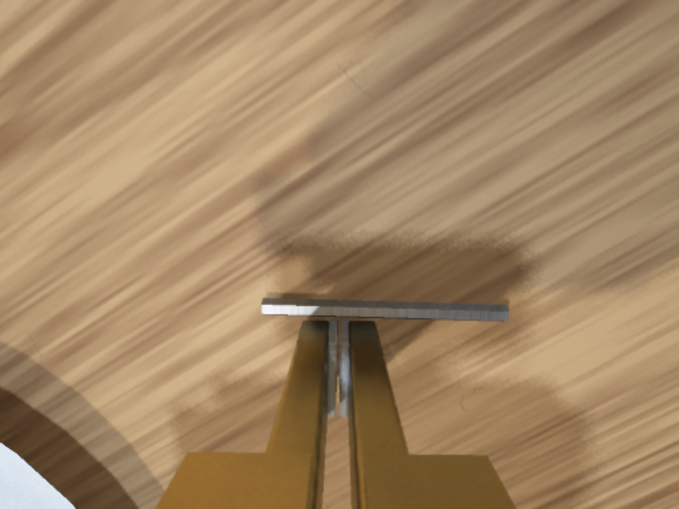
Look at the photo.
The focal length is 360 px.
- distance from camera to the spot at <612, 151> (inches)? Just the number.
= 4.1
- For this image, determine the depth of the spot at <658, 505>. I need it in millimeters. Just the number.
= 128
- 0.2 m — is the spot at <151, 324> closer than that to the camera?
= yes
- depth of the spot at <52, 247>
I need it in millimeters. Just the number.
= 111
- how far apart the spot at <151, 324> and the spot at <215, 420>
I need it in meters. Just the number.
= 0.040
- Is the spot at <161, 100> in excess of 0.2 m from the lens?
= no
